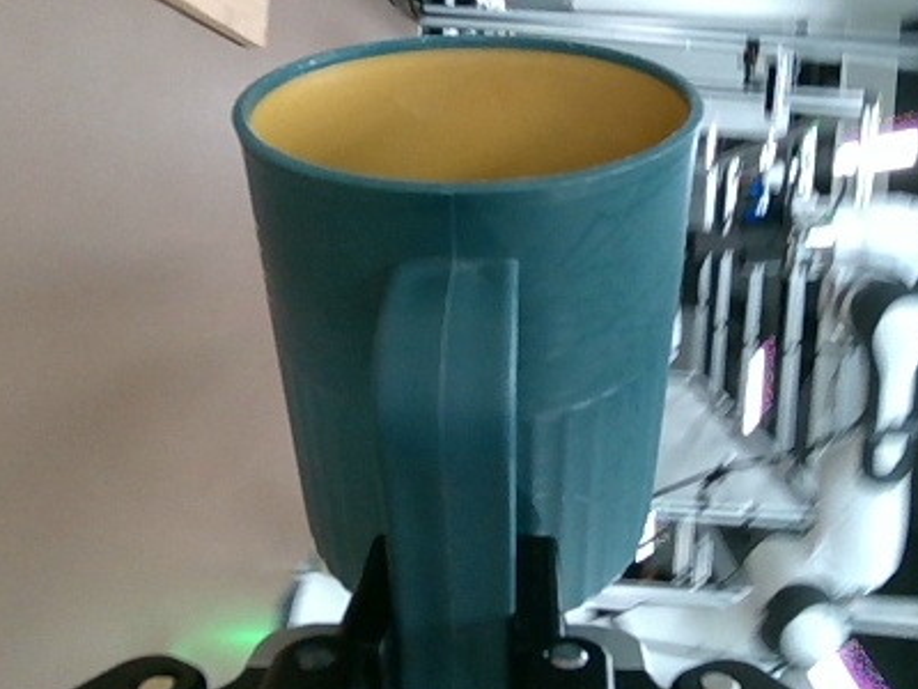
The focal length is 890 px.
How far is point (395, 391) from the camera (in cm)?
10.9
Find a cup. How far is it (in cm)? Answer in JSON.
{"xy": [473, 203], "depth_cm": 11.5}
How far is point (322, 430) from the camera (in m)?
0.145
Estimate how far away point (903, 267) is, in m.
0.969
